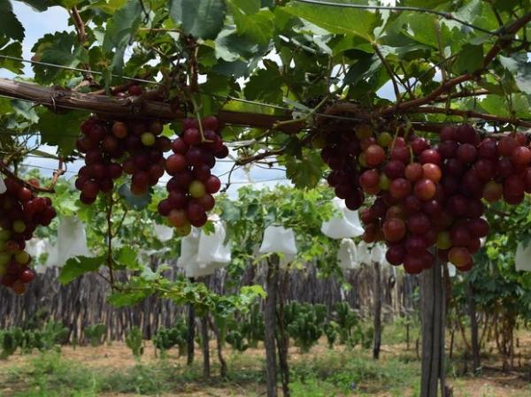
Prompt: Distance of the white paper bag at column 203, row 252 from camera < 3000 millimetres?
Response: Nope.

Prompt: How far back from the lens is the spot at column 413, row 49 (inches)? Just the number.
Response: 87.4

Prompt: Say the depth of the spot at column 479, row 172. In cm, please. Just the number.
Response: 209.4

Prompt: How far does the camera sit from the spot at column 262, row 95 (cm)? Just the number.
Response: 244.5

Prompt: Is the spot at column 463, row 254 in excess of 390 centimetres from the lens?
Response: Nope.

